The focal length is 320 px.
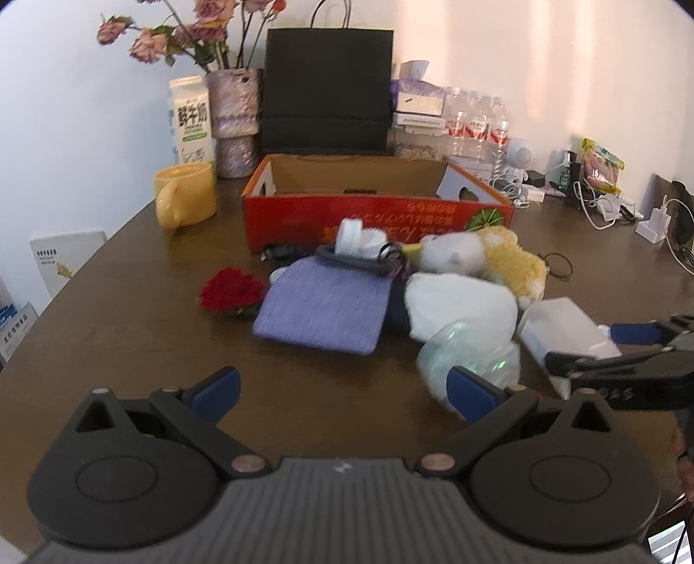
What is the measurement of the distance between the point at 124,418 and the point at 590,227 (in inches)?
31.25

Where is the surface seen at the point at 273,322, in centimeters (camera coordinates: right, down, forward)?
(-5.5, 2.6, 24.7)

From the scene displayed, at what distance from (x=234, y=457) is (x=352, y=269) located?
0.759 ft

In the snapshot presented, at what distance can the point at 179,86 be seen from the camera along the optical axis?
47.8 cm

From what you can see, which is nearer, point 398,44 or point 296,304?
point 296,304

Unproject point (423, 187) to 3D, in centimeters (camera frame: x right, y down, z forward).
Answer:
(14.7, -19.0, 57.1)

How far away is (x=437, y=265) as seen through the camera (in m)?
0.300

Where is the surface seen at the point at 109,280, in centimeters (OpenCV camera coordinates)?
(-28.5, -1.1, 31.8)

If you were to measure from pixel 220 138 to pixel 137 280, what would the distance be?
408 millimetres

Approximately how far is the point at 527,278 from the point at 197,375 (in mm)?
301

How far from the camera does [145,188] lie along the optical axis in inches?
29.12

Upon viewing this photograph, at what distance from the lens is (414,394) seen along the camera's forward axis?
21.7 centimetres

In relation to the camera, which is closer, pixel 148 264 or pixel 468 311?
pixel 468 311

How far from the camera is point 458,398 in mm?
123

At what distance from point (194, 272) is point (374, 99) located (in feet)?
1.576

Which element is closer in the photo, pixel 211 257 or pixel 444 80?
pixel 211 257

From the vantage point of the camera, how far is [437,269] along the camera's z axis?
30.1 centimetres

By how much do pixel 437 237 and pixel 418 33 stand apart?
60.6 cm

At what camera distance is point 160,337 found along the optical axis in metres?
0.249

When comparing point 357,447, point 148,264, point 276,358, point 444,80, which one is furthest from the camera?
point 444,80

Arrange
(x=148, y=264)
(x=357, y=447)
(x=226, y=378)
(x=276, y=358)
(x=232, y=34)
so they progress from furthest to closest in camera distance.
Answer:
(x=232, y=34) → (x=148, y=264) → (x=276, y=358) → (x=357, y=447) → (x=226, y=378)

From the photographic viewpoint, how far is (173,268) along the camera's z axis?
0.343 m

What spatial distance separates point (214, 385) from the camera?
0.108m
